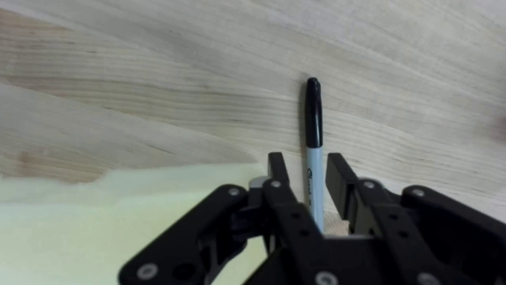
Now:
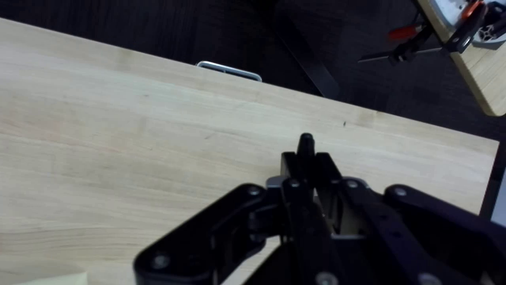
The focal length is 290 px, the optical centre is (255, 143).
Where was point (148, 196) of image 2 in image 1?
[361, 61]
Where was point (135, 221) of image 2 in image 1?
[334, 98]
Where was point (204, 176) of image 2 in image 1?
[444, 41]
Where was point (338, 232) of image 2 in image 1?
on the gripper
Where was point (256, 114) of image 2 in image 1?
out of view
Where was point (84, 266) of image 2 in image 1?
[254, 155]
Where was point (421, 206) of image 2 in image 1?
on the gripper
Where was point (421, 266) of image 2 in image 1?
on the gripper
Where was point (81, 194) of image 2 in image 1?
[269, 40]
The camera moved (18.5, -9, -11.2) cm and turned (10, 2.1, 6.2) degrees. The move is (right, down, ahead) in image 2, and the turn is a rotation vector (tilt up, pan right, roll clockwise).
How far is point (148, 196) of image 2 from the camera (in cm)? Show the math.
Same point in image 1: (361, 61)
Lens distortion: small
Corrected for the turn = (361, 61) rotated by (-10, -2.1, -6.2) degrees = (339, 104)
Shift in x = 339 − 148 = 191 px
Pixels from centre = 339 − 255 = 84 px
Depth = (focal length × move right − pixels from centre × move ahead) ÷ shift = (290 × 18.5 − 84 × (-11.2)) ÷ 191 = (5365 − (-940.8)) ÷ 191 = 6305.8 ÷ 191 = 33.0 cm
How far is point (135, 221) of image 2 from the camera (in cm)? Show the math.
Same point in image 1: (334, 98)
Lens distortion: small
Corrected for the turn = (334, 98) rotated by (-10, -2.1, -6.2) degrees = (319, 142)
Shift in x = 319 − 135 = 184 px
Pixels from centre = 319 − 255 = 64 px
Depth = (focal length × move right − pixels from centre × move ahead) ÷ shift = (290 × 18.5 − 64 × (-11.2)) ÷ 184 = (5365 − (-716.8)) ÷ 184 = 6081.8 ÷ 184 = 33.1 cm
